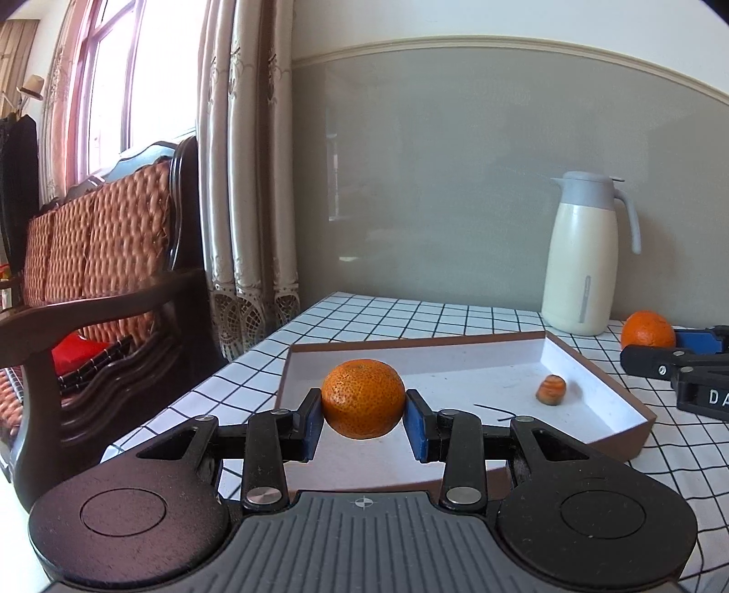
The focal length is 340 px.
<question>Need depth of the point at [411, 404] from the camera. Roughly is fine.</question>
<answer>130 mm</answer>
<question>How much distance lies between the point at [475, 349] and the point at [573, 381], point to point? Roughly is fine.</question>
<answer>133 mm</answer>
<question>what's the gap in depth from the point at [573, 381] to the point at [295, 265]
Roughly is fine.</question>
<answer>385 mm</answer>
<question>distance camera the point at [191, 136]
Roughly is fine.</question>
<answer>663 mm</answer>
